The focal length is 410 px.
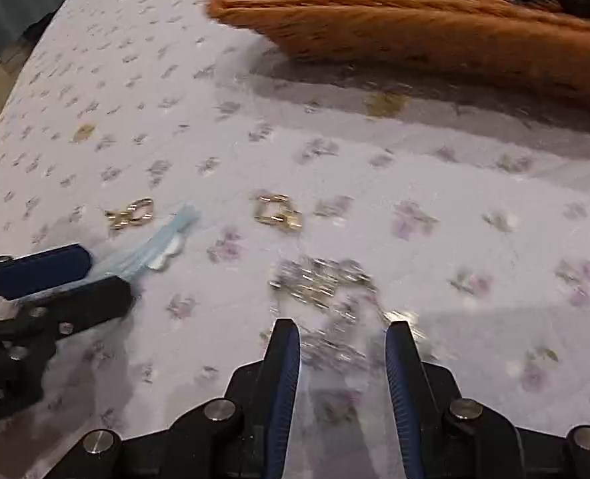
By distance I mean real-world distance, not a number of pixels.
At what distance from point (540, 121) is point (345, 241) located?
11.0 cm

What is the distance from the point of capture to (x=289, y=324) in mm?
119

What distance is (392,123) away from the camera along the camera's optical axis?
0.19 m

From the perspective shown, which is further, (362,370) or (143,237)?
(143,237)

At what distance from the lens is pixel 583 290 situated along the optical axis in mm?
119

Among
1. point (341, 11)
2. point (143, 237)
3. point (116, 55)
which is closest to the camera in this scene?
point (341, 11)

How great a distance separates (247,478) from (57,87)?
40.8cm

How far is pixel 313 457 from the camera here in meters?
0.12

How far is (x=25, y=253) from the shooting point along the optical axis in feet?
0.73

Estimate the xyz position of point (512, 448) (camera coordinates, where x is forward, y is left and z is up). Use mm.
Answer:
(60, -38, -39)

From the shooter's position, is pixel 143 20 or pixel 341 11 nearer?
pixel 341 11

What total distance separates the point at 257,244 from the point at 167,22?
10.99 inches

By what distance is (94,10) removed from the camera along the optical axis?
1.482 feet

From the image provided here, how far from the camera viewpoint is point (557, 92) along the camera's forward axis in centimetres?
15.9

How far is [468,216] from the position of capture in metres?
0.15

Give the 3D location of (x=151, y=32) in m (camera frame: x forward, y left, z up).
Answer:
(0.332, 0.139, 0.190)

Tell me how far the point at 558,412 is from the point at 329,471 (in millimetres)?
77
